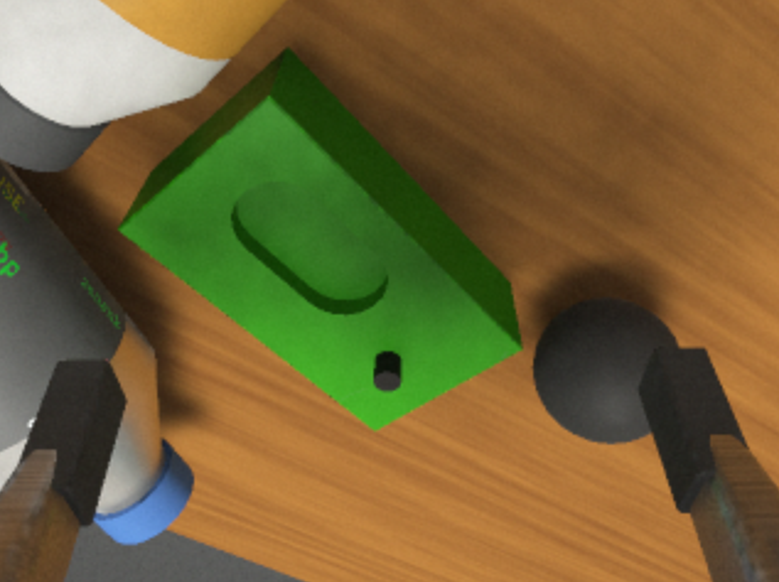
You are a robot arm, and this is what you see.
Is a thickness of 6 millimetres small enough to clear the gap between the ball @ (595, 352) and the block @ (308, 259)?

Yes.

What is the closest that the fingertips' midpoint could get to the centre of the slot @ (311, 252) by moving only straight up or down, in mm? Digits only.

18

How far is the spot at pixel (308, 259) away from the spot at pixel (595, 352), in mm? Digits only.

76

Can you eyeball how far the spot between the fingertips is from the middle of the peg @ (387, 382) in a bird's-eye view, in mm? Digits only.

35

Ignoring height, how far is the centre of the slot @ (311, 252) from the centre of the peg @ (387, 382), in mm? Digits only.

38

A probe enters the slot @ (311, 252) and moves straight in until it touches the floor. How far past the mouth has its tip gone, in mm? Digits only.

6

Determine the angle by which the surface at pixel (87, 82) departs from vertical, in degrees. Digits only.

59

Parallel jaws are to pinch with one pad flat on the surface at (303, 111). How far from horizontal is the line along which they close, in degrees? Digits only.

1

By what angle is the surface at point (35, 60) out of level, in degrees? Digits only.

26

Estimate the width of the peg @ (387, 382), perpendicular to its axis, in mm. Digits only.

7

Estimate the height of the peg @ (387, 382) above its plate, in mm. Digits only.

8

